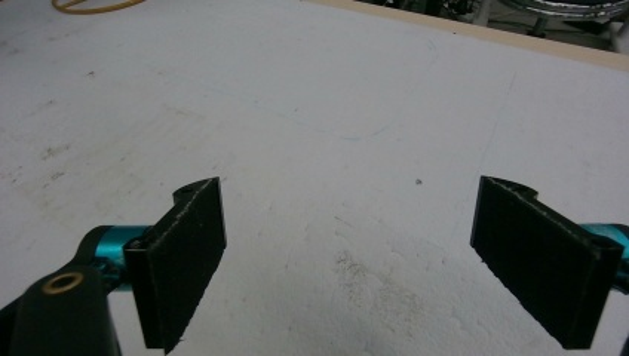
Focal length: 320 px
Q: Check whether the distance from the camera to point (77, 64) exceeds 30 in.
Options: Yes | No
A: No
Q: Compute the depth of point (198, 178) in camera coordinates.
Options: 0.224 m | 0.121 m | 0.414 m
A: 0.224 m
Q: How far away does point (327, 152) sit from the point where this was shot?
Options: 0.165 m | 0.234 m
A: 0.234 m
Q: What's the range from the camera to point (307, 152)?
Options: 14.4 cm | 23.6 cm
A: 23.6 cm
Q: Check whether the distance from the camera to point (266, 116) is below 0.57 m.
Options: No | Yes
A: Yes
